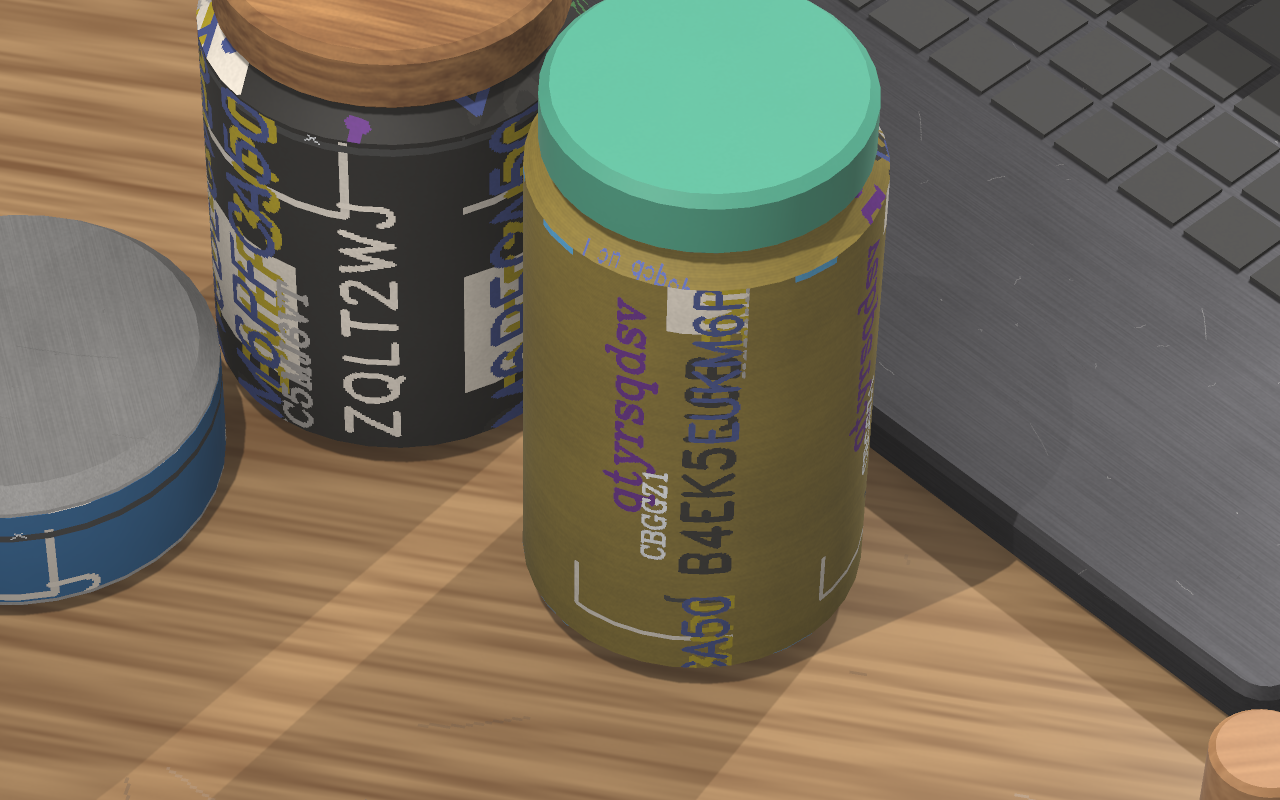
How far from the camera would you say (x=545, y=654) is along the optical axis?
0.96 meters

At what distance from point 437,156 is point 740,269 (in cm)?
8.5

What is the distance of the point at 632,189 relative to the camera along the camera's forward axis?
869 mm

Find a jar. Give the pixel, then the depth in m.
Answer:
(700, 324), 0.885 m

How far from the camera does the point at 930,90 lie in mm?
1065

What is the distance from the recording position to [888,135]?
105.4 centimetres

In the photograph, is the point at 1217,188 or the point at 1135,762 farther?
the point at 1217,188

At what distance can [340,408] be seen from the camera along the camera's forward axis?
988 millimetres

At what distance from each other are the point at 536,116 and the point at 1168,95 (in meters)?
0.21

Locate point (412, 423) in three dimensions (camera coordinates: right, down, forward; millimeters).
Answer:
(-47, 5, 990)

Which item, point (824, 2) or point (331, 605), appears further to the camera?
point (824, 2)

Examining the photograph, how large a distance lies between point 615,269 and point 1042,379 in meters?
0.15

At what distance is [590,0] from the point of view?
3.555ft

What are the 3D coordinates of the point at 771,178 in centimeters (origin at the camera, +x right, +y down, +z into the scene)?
(2.4, -4.0, 87.0)

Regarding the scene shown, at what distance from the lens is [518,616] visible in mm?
971

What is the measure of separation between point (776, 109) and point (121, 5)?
0.26 m

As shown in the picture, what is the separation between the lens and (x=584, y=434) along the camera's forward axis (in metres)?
0.92

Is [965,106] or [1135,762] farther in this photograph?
[965,106]
